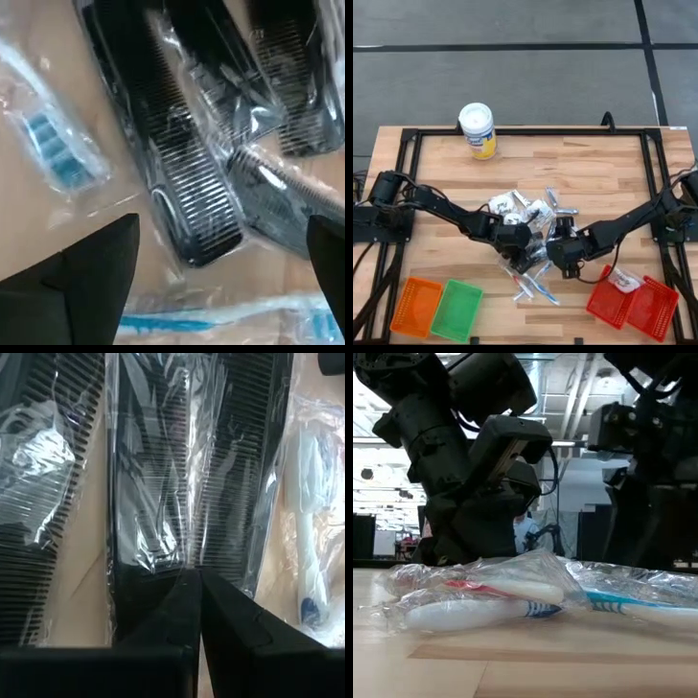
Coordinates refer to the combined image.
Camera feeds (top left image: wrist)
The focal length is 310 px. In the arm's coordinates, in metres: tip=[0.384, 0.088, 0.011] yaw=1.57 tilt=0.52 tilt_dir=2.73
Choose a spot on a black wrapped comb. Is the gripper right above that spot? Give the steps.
Black wrapped comb: at (176, 163)
Going straight down, the gripper lands at: (208, 224)
Error right in the image ≈ -0.014 m
Error up in the image ≈ 0.024 m
Image right, in the arm's axes = (cos(yaw), sin(yaw)) = (cos(1.57), sin(1.57)) = (0.001, 1.000)
Image up, in the arm's axes = (-sin(yaw), cos(yaw)) = (-1.000, 0.001)
Move = error right · image right + error up · image up = -0.014 · (0.001, 1.000) + 0.024 · (-1.000, 0.001) = (-0.024, -0.014) m
New position = tip + move = (0.384, 0.088) + (-0.024, -0.014) = (0.360, 0.074) m
Distance to move = √((-0.024)² + (-0.014)²) = 0.028 m
Lined up (within 0.02 m)? 0.028 ≥ 0.02, so no
